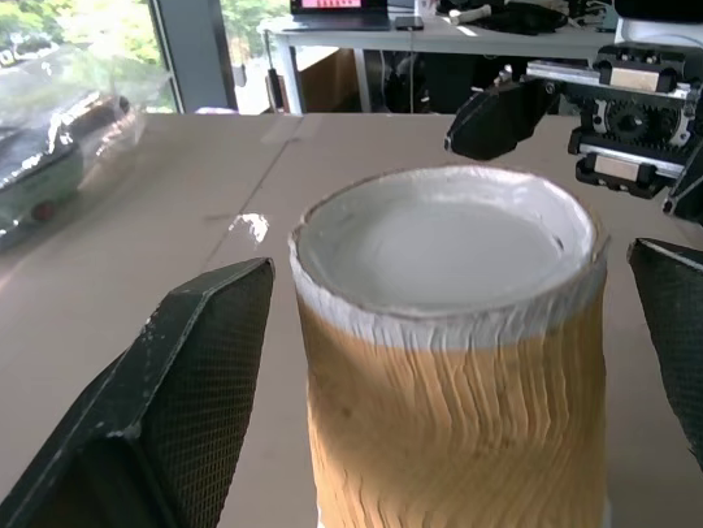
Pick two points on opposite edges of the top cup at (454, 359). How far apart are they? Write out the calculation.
Actual size ~ 5.2 cm
Endpoints: (307, 360), (604, 358)
Size in the image = sqrt((604 - 307)**2 + (360 - 358)**2) = 297 px
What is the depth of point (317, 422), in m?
0.093
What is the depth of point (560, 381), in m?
0.082
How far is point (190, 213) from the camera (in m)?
0.447
